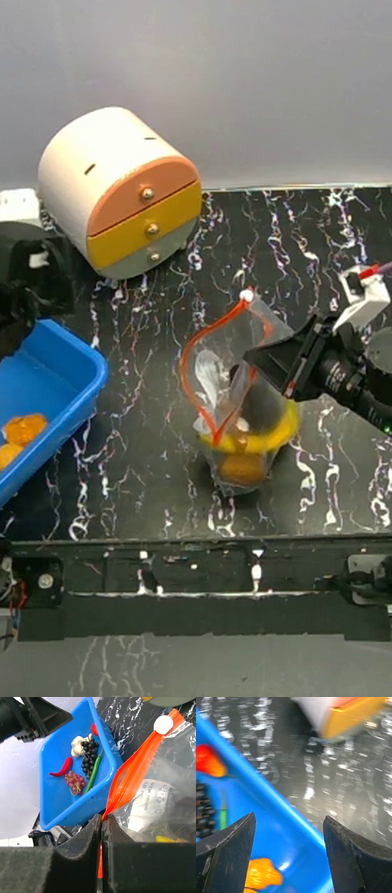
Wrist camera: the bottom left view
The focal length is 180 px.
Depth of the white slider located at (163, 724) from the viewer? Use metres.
0.155
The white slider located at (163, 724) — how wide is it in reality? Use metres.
0.017
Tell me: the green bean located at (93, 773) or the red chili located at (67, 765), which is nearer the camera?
green bean
